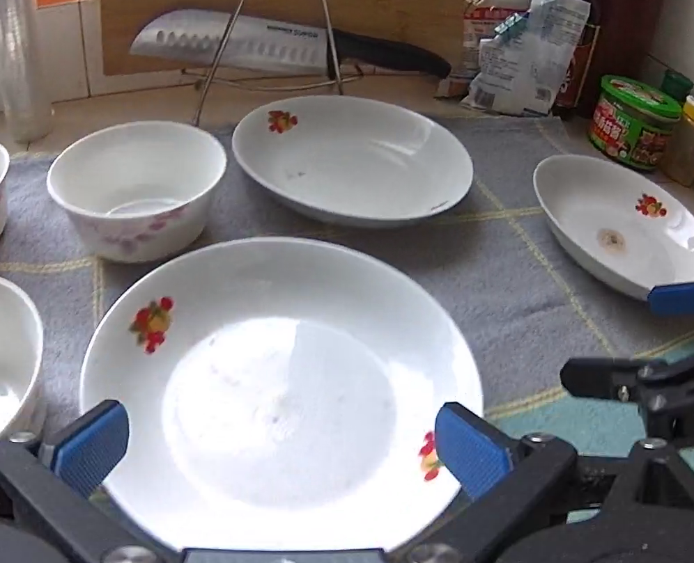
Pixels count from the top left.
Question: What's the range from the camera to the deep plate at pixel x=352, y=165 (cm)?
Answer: approximately 40.7 cm

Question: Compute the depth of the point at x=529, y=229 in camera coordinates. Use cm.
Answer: approximately 38.8 cm

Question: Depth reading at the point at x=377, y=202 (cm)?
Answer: approximately 37.5 cm

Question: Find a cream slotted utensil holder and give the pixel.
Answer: no cream slotted utensil holder in view

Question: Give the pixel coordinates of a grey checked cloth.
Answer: x=519, y=263

